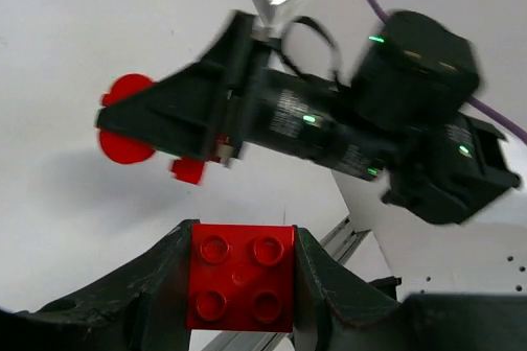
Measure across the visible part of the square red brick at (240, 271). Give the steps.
Physical size ≈ 3.1 cm
Edges: (239, 331), (242, 225)
Apparent size = sqrt((242 - 239)^2 + (331 - 225)^2) = 106 px
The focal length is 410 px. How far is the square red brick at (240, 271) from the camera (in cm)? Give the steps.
Depth = focal length * physical size / apparent size = 410 * 3.1 / 106 = 12.0 cm
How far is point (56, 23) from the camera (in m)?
0.459
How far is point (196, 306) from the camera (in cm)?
12.0
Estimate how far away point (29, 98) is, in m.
0.405
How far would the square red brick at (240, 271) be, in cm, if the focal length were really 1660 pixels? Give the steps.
Depth = focal length * physical size / apparent size = 1660 * 3.1 / 106 = 48.5 cm
